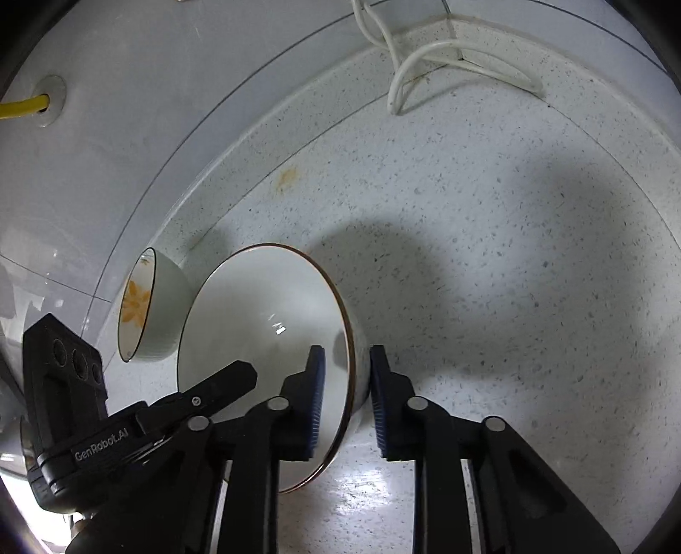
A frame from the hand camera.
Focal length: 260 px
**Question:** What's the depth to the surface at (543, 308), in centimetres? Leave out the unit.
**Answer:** 11.0

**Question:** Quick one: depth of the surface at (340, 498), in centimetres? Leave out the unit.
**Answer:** 12.9

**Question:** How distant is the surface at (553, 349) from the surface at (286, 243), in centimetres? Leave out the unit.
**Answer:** 20.2

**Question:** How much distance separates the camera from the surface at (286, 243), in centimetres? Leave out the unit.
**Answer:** 20.8

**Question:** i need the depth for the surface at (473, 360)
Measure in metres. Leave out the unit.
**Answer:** 0.122

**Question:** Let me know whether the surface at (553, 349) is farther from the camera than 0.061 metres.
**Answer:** Yes.

